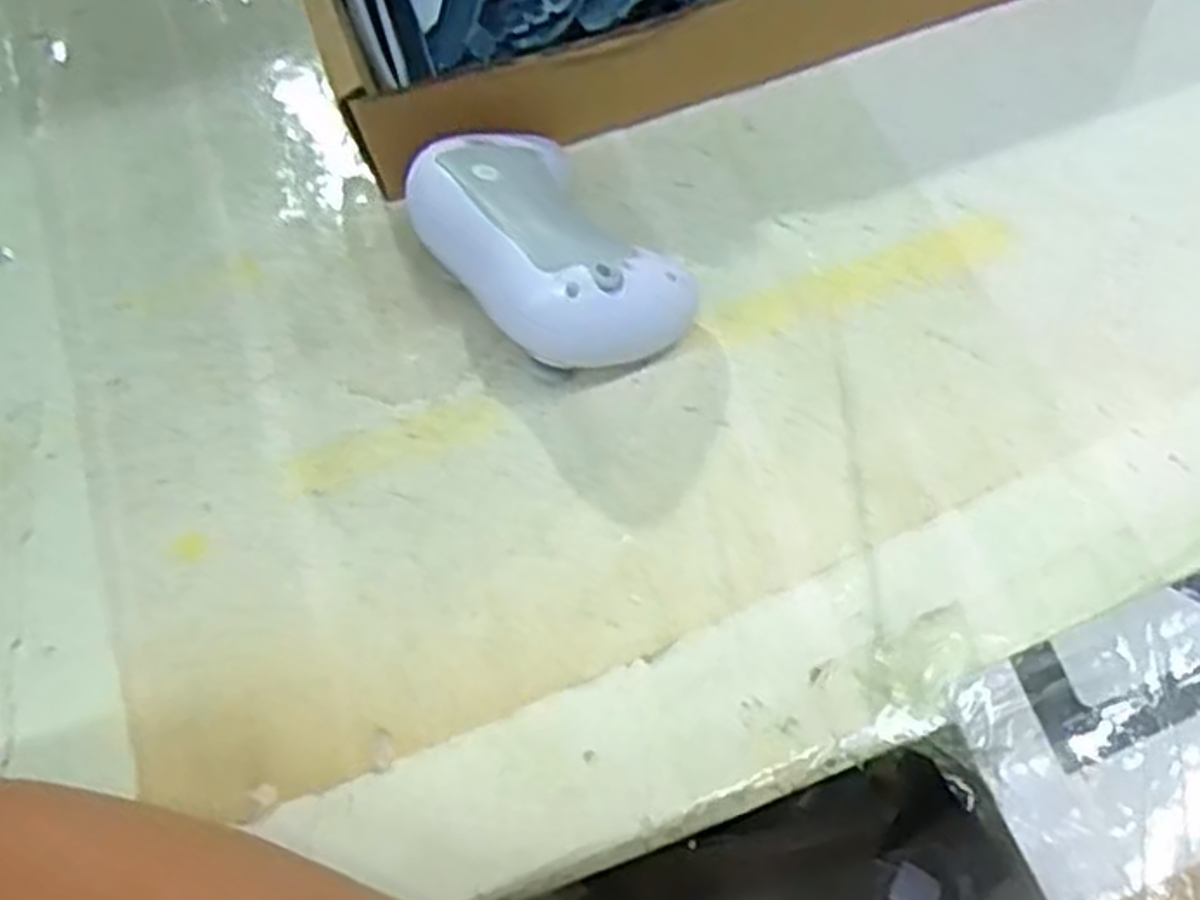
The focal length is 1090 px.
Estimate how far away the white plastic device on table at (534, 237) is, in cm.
40.0
